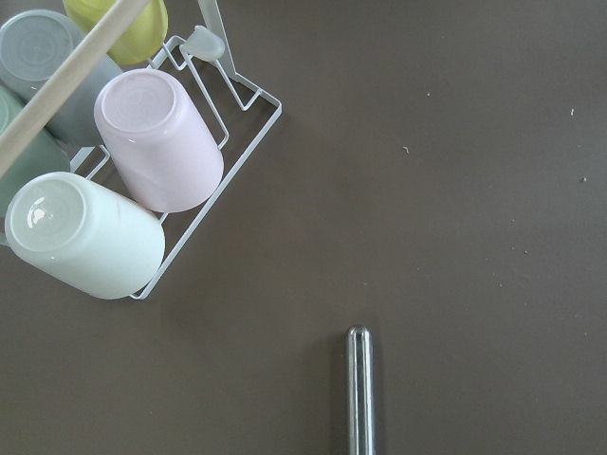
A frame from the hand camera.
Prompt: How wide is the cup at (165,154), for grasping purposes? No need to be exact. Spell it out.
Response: six centimetres

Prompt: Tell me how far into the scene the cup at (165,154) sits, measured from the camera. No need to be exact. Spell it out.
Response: twenty-eight centimetres

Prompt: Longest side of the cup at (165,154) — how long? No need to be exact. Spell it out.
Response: ten centimetres

